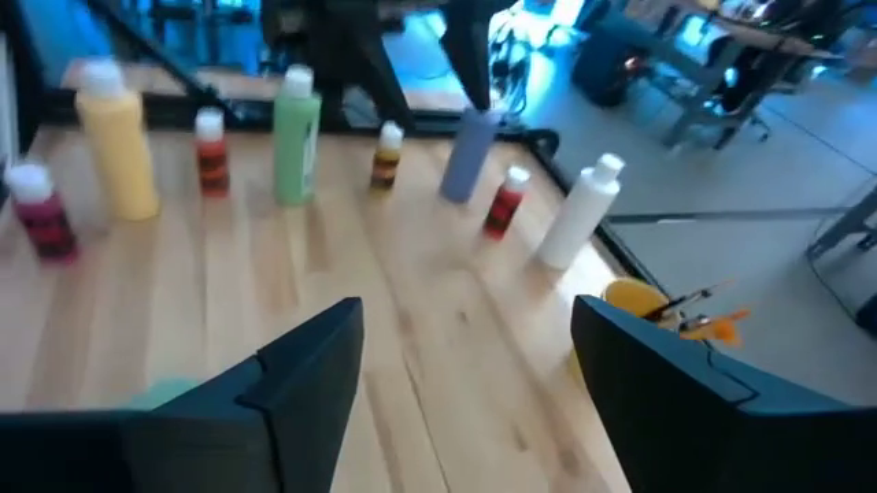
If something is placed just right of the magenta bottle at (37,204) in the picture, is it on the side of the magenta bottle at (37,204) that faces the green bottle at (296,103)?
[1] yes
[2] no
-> [1] yes
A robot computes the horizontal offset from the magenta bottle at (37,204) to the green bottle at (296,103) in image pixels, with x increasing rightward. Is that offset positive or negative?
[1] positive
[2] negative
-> [1] positive
